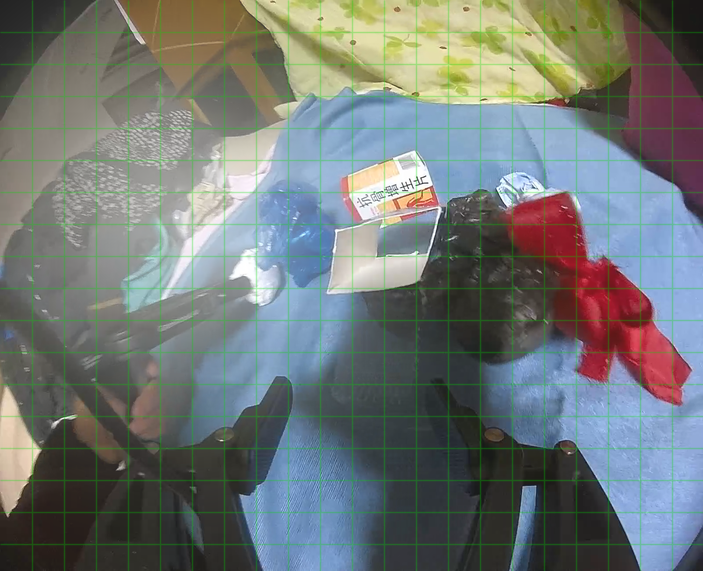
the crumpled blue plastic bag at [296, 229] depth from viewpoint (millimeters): 211
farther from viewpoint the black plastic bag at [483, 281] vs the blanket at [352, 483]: blanket
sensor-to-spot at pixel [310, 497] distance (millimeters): 139
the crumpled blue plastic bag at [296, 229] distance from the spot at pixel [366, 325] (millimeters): 97
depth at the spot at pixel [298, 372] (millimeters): 200
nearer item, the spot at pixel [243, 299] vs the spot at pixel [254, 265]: spot at pixel [254, 265]
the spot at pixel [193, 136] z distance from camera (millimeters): 626
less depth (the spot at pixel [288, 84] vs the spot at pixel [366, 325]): spot at pixel [366, 325]
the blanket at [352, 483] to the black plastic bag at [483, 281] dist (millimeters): 131
